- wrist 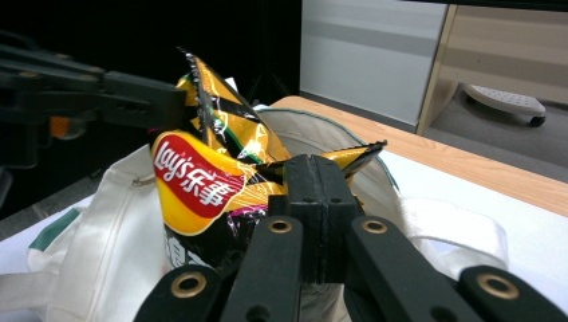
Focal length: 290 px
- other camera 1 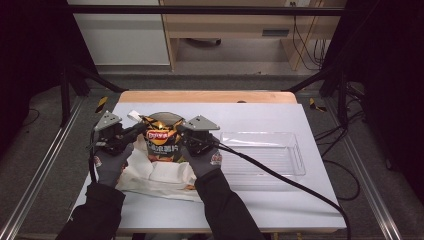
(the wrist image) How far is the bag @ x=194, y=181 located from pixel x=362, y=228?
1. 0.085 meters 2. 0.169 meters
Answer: 1.
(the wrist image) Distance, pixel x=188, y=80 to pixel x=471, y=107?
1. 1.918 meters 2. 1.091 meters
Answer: 1.
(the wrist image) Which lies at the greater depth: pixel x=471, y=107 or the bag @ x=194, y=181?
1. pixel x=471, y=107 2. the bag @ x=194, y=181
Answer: 1.
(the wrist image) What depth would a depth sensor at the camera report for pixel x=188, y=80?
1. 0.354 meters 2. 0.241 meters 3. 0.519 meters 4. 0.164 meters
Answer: 4.
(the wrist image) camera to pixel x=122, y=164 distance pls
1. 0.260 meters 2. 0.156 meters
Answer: 1.
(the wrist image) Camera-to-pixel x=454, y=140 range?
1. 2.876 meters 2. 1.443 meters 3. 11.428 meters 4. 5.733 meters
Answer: 2.
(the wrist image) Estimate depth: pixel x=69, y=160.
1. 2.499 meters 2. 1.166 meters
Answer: 2.
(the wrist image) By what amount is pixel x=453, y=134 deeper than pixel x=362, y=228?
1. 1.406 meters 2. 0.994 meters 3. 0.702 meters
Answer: 1.
